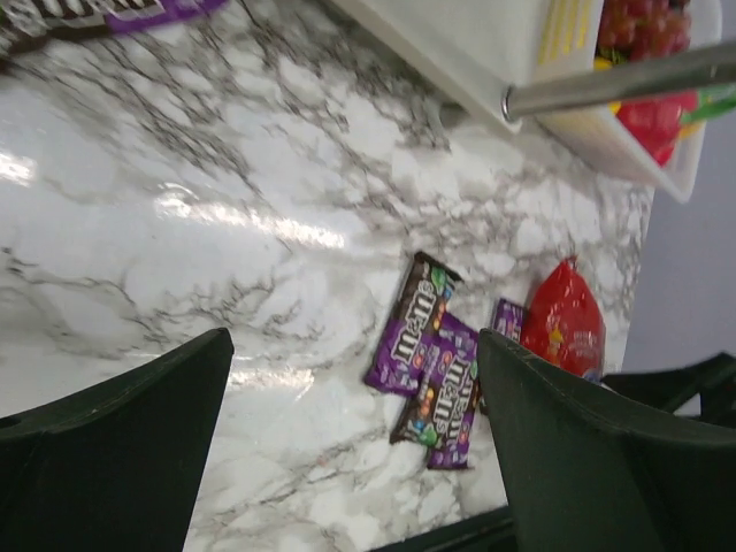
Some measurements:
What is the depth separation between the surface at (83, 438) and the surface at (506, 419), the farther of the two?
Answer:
45 mm.
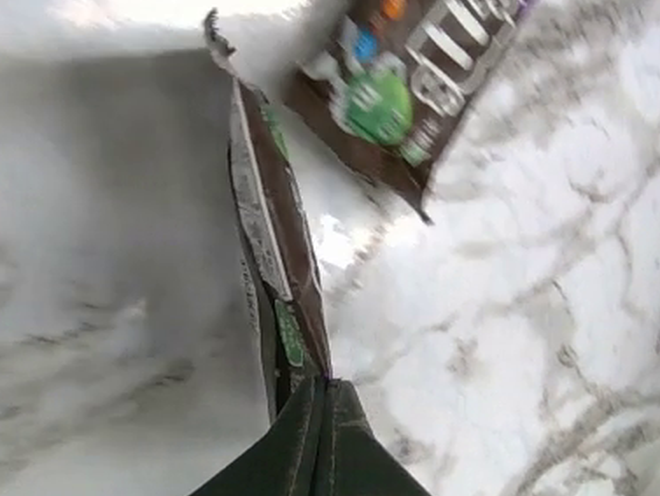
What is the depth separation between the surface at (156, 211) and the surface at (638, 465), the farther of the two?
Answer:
149 mm.
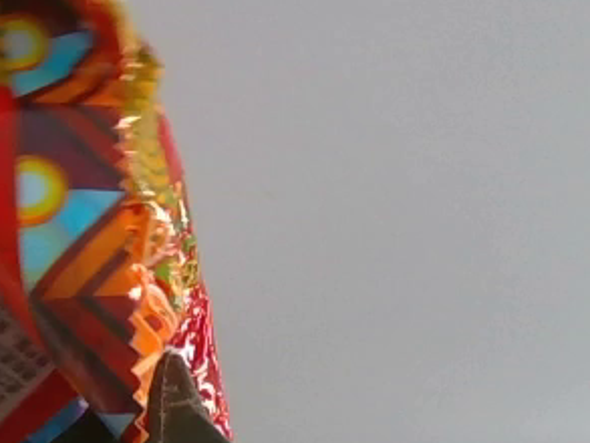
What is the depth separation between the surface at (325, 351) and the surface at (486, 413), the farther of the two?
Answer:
141 mm.
